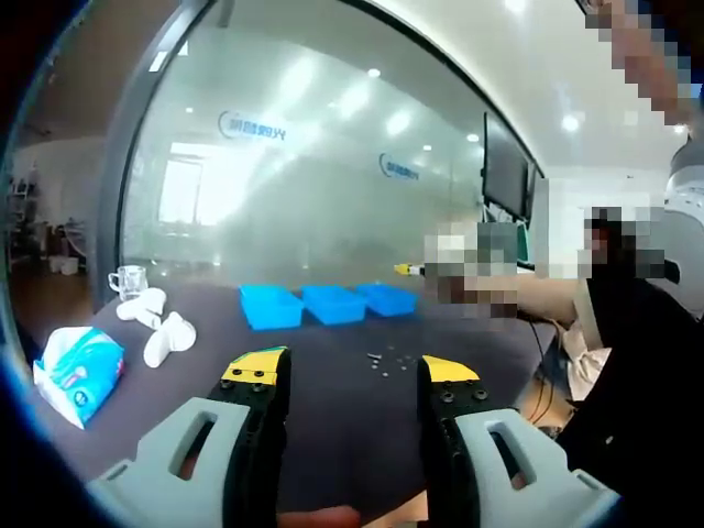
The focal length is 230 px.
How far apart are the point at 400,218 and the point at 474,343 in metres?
0.685

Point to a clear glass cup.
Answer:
[129, 282]

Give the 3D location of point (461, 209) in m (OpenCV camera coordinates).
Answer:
(0.635, -0.281, 1.304)

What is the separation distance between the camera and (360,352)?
0.395 meters

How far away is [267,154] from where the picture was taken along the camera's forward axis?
0.671m

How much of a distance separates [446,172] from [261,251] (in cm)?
103.5

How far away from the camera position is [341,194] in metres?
0.846

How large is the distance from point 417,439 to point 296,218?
2.348 ft

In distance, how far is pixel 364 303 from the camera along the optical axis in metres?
0.560

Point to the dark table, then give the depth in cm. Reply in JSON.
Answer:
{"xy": [330, 440], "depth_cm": 18.0}

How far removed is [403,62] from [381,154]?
2.055ft

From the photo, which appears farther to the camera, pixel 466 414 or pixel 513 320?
pixel 513 320

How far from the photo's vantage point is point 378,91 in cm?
86.3

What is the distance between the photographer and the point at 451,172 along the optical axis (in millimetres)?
1208

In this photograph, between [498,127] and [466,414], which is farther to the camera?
[498,127]

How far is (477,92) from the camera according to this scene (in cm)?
136.0

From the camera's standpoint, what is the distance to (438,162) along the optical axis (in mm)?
1133

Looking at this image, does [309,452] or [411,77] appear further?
[411,77]

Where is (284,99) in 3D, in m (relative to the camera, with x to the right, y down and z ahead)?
(-0.256, -0.548, 0.657)
